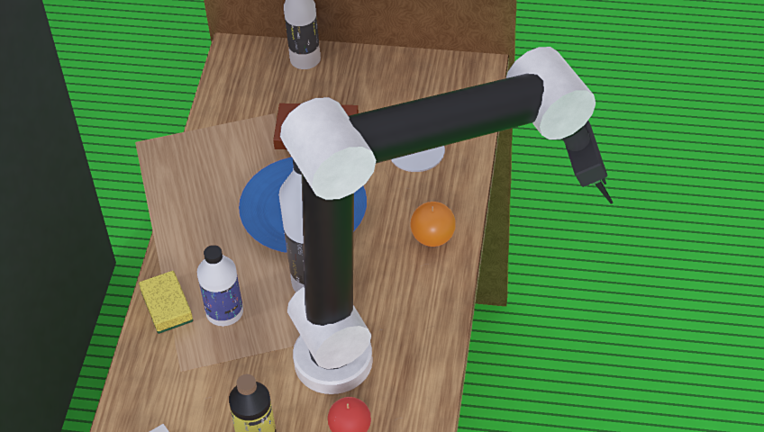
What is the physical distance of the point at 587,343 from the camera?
11.864ft

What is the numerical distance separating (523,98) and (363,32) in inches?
30.54

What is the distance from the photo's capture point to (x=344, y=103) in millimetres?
2993

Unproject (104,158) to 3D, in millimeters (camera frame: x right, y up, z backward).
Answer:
(-717, 148, -4048)

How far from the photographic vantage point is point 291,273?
267.7cm

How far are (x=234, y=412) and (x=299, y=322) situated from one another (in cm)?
17.9

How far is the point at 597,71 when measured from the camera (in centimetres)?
417.3

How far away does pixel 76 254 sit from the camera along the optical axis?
351.8 cm

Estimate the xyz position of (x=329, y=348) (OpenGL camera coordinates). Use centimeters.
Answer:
(-8.3, -21.0, -247.9)

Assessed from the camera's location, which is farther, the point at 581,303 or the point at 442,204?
the point at 581,303

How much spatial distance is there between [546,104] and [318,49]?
78.3cm

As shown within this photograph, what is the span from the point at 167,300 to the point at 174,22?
1835 mm

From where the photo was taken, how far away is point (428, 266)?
273.4 centimetres

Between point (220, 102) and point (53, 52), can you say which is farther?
point (53, 52)

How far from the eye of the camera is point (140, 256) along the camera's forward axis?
3.84 meters

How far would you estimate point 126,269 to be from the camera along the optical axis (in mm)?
3812

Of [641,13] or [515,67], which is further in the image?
[641,13]
